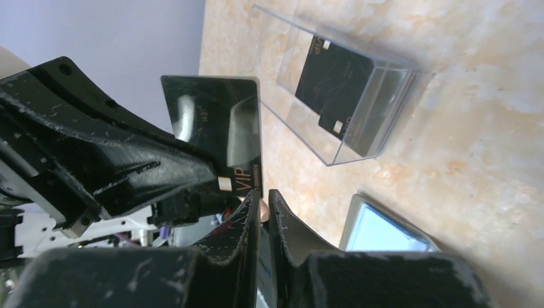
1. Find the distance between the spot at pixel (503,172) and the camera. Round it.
about 19 cm
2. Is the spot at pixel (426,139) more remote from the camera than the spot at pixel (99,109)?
yes
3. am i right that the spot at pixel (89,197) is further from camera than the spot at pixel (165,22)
no
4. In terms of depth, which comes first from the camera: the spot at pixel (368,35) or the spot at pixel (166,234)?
the spot at pixel (368,35)
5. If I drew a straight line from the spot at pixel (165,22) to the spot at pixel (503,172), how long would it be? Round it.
about 68 cm
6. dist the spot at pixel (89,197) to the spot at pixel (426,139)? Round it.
about 25 cm
